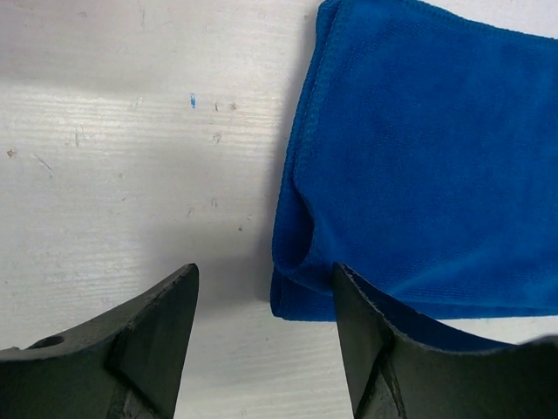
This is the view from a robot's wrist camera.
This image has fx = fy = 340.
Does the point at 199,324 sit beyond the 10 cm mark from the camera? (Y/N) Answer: Y
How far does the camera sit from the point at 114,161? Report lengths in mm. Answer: It's about 150 mm away.
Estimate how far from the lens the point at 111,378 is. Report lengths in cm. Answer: 7.0 cm from the camera.
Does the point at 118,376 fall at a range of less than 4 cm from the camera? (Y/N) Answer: N
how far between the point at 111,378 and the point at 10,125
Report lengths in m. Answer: Estimated: 0.125 m.
